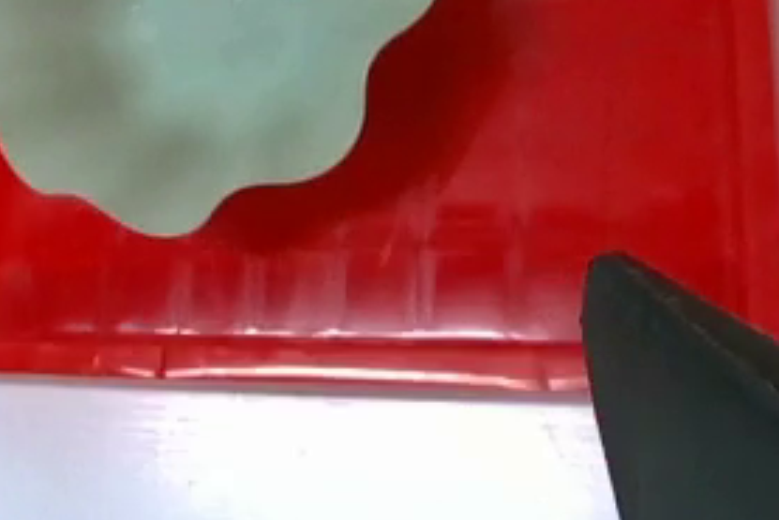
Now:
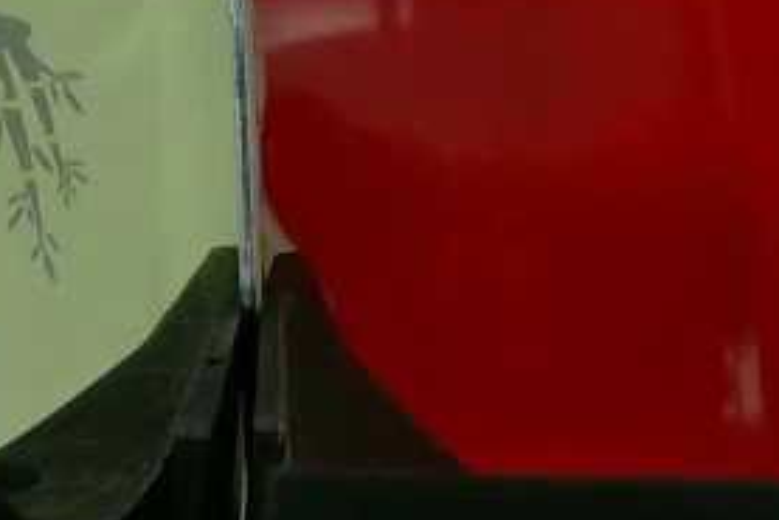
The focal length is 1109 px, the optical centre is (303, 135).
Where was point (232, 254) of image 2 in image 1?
on the gripper
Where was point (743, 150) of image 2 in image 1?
out of view
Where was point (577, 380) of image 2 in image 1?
[608, 56]
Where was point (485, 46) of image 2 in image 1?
out of view
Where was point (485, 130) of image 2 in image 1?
out of view
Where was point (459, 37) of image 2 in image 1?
out of view
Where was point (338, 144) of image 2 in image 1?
out of view
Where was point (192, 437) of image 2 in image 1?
on the gripper
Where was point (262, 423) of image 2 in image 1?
on the gripper
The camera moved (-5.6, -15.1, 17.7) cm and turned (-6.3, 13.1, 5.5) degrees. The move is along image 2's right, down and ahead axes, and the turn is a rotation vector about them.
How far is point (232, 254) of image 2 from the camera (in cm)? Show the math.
In image 1: it moves with the camera, so can't triangulate
Depth by eye ≈ 13.8 cm
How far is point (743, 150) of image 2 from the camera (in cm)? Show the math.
In image 1: out of view, so can't triangulate
Depth by eye ≈ 26.7 cm
